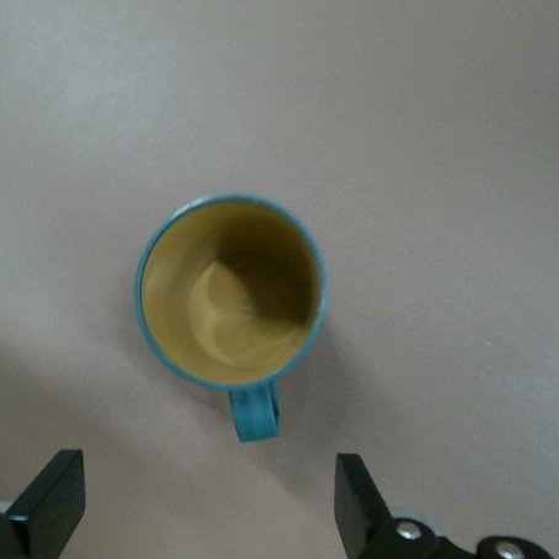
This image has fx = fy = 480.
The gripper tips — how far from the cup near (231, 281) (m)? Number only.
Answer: 0.149
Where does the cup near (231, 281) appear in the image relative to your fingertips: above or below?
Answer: above
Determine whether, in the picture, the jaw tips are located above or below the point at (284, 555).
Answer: above
